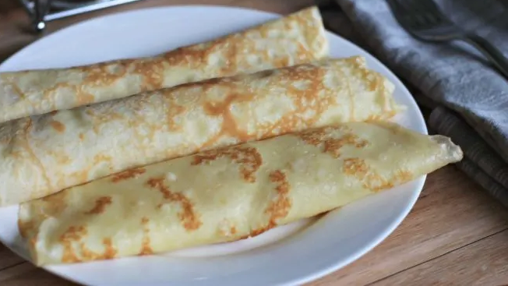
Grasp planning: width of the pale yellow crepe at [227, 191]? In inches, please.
around 1.6 in
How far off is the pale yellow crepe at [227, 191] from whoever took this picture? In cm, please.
around 56.7 cm
